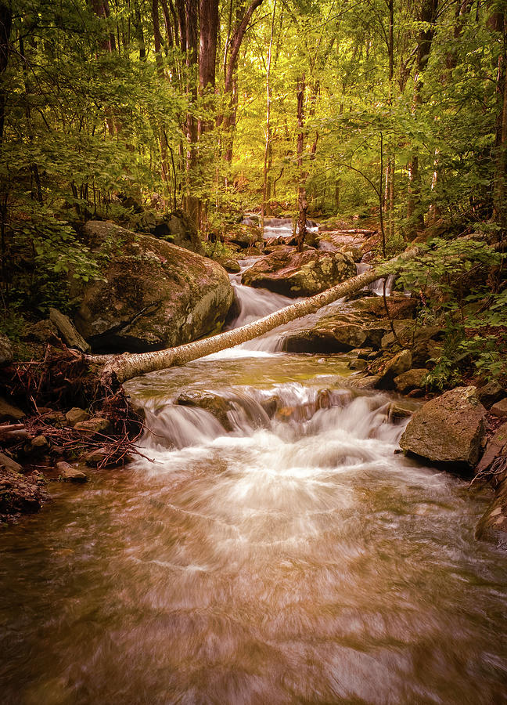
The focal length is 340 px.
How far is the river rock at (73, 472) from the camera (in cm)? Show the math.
Edge pixels: (56, 464), (86, 481)
Physical size: about 36.6 cm
Size in the image = sqrt((86 - 56)^2 + (481 - 464)^2) = 34 px
Distance from the camera = focal length * physical size / size in the image = 340 * 36.6 / 34 = 366.0 cm
